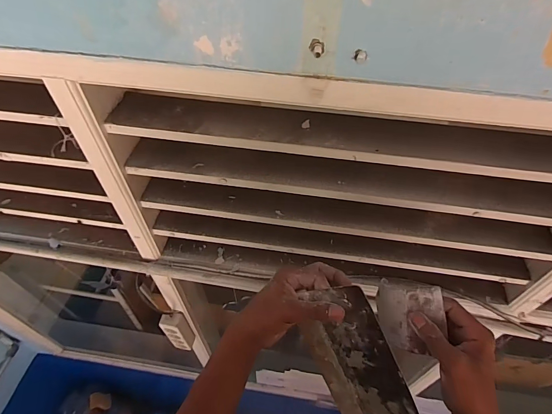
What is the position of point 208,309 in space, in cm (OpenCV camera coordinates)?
(-22.3, 33.5, 112.5)

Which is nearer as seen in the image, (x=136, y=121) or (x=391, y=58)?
(x=391, y=58)

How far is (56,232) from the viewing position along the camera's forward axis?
2.586 ft

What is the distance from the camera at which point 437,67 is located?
32.7 cm

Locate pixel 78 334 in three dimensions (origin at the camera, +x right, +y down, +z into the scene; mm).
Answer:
(-1050, 678, 1832)

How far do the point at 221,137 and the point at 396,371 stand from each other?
1.219 feet

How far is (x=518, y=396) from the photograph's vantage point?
5.057ft

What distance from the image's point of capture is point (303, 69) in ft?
1.170

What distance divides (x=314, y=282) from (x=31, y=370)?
76.83 inches

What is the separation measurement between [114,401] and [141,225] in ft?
6.015

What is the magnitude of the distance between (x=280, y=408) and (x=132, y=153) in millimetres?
2306

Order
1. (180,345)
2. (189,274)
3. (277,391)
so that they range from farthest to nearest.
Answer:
(277,391) → (180,345) → (189,274)

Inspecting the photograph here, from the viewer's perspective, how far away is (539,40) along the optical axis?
0.989 ft

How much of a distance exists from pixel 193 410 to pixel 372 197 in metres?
0.379

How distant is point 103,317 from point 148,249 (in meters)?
1.510

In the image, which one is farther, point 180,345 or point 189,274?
point 180,345

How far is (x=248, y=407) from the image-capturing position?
91.67 inches

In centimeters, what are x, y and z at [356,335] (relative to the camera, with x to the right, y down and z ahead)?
(10.0, 15.8, 42.0)

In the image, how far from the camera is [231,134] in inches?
18.67

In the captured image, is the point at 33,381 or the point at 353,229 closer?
the point at 353,229

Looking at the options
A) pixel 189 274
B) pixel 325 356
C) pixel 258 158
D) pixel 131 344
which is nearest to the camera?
pixel 325 356

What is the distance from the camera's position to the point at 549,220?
1.609ft

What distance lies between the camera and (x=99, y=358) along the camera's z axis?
66.13 inches
